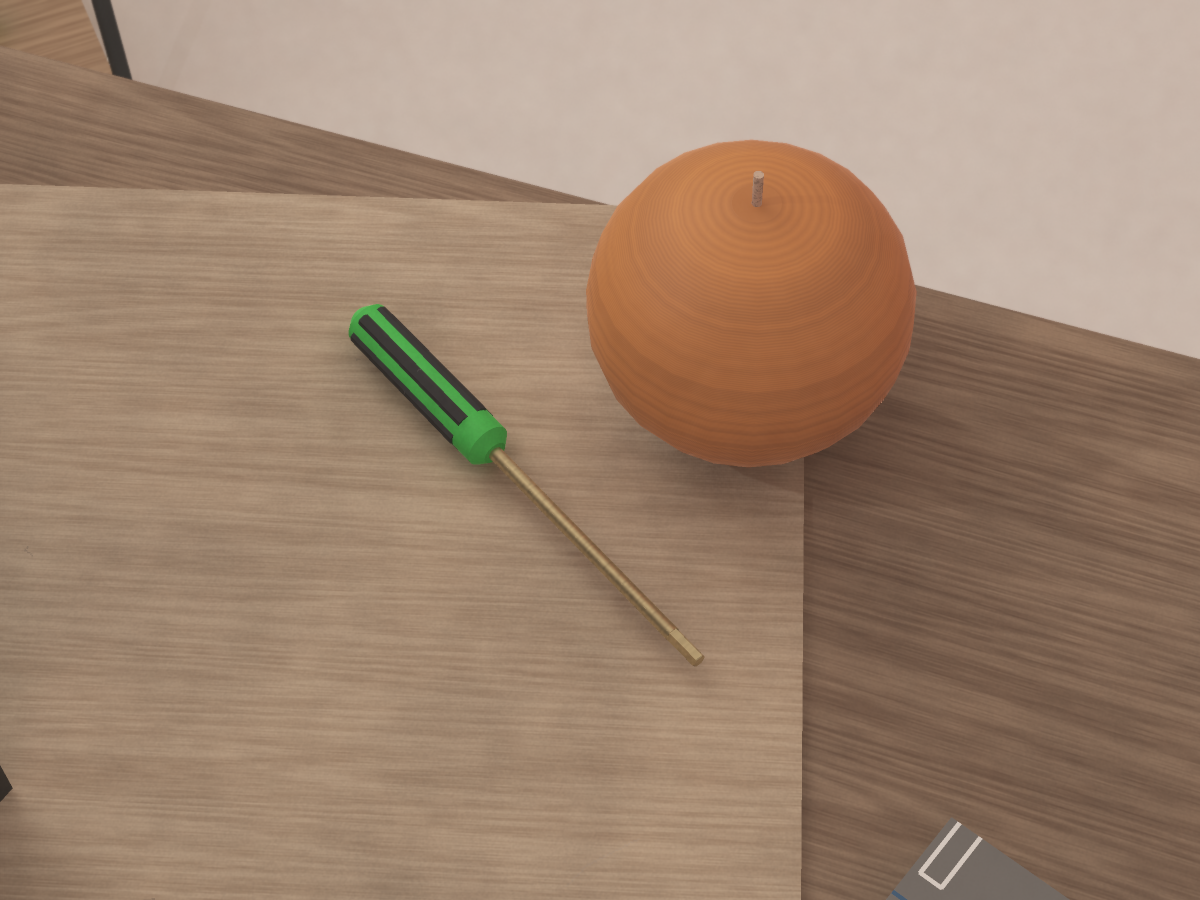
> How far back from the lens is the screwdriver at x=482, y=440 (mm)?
556mm.
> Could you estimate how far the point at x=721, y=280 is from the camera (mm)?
507mm.
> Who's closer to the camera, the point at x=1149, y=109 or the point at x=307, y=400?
The point at x=307, y=400.
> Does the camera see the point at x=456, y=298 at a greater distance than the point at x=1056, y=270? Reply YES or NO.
NO.
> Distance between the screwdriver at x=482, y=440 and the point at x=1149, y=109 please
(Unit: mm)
1332mm.
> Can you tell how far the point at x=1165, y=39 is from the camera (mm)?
1811mm.
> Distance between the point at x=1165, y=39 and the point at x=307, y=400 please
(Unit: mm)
1393mm.
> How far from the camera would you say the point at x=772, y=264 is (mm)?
507mm.
